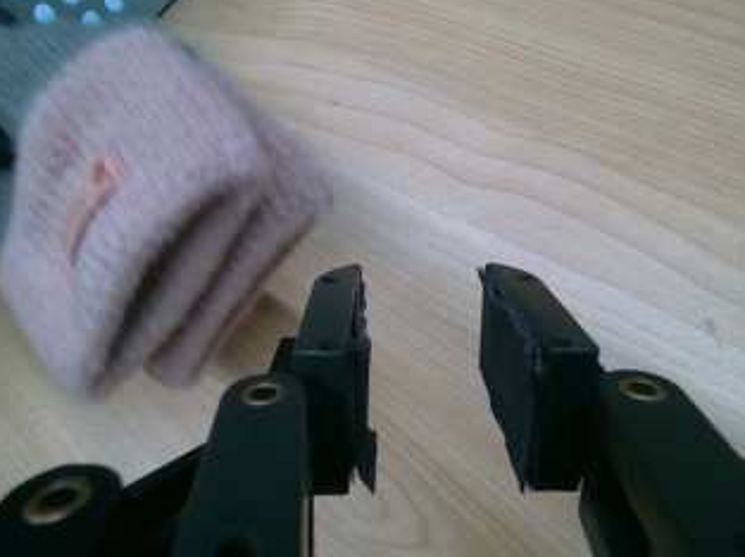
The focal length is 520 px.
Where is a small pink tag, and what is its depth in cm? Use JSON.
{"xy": [98, 186], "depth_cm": 12.5}
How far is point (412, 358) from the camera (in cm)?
17.3
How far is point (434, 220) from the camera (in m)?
0.193
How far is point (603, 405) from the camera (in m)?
0.068
